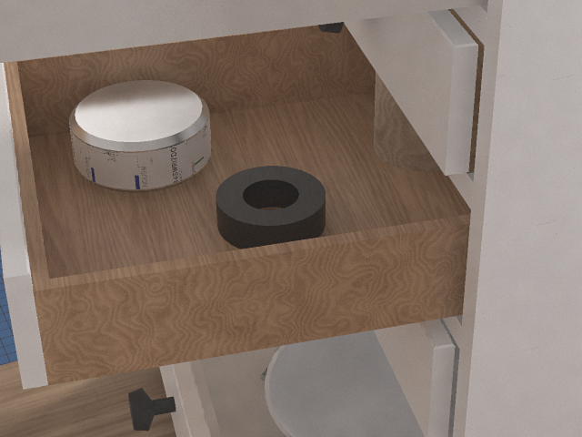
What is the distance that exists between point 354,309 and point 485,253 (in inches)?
2.95

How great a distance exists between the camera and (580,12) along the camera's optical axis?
53.8 centimetres

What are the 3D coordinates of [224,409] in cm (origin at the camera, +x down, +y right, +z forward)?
(12.9, -4.5, 84.6)

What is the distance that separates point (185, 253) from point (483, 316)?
17.4 centimetres

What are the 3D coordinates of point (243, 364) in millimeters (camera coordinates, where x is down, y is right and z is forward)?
(103, -34, 883)

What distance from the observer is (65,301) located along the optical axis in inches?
23.06

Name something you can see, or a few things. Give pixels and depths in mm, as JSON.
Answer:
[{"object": "can", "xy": [140, 136], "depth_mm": 734}]

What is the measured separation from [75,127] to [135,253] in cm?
10.0

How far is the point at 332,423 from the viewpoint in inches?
32.54

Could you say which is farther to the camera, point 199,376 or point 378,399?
point 378,399

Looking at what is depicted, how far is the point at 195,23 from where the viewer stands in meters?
0.524

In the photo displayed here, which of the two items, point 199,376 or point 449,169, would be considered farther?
point 199,376

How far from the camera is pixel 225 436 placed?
0.824 meters

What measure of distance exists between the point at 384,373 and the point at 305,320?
25.3 cm

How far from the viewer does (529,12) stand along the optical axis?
532 mm

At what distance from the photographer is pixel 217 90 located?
32.20 inches

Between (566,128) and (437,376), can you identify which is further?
(437,376)

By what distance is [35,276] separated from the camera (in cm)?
58.8
